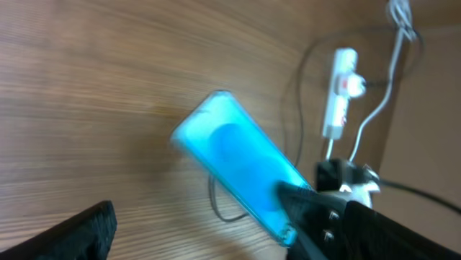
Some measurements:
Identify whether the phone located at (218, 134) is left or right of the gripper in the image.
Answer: To bring the tool in line with the phone located at (218, 134), nudge it left.
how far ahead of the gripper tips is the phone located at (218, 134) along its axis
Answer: Measured along the approach axis, the fingertips are short of the phone located at (218, 134) by 11.3 cm.
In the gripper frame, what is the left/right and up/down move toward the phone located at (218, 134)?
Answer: In the gripper's own frame, pointing the fingers straight at the phone located at (218, 134) calls for a shift of 1.1 cm to the left and 2.2 cm down.
